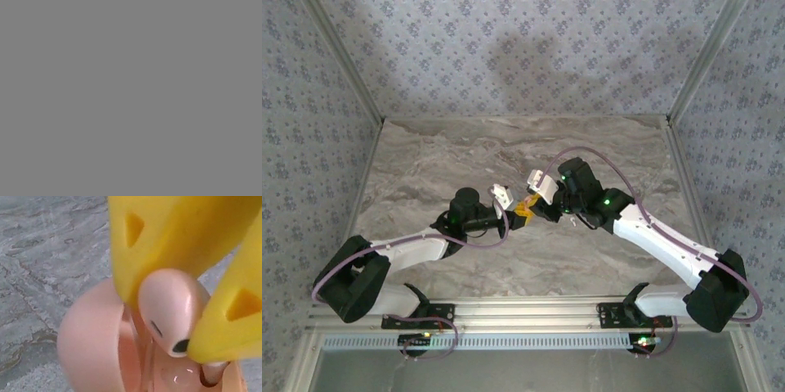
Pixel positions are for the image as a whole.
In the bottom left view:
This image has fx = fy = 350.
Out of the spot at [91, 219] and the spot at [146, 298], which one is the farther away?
the spot at [91, 219]

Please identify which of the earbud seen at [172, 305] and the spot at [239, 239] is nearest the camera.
the earbud seen at [172, 305]

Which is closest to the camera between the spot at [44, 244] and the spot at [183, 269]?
the spot at [183, 269]

